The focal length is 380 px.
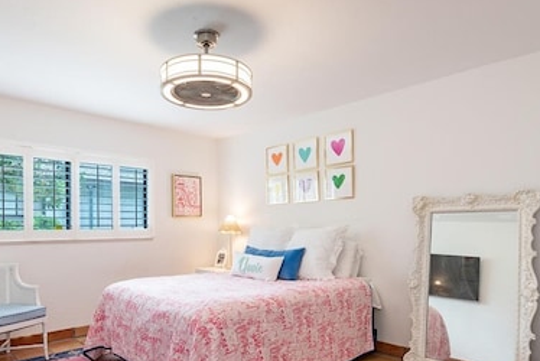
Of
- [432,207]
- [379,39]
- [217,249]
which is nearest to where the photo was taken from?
[379,39]

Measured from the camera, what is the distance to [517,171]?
120 inches

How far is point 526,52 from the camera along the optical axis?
3069 mm

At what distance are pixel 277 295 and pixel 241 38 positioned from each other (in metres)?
1.77

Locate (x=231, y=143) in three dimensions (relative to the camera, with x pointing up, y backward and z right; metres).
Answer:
(0.48, -5.26, -0.56)

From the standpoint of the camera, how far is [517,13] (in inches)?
99.5

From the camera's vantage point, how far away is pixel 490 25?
2.64 meters

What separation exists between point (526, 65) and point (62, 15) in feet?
10.5

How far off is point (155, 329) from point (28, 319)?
4.11 feet

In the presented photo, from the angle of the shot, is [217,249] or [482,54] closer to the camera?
[482,54]

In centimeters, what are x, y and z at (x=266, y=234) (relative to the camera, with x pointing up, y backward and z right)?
(-60, -407, -6)

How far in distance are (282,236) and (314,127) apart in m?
1.25

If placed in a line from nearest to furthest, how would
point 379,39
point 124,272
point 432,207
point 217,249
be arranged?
point 379,39 → point 432,207 → point 124,272 → point 217,249

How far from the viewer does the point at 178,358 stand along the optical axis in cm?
219

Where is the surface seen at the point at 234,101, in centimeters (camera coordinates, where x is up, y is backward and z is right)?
(53, -268, -26)

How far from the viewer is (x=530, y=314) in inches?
106

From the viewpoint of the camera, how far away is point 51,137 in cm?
377

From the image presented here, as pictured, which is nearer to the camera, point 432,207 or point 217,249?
point 432,207

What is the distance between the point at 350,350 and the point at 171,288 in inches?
62.5

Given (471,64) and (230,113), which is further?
(230,113)

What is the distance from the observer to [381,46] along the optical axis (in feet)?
9.39

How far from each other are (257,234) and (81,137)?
7.20 feet

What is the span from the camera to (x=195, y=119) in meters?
4.37
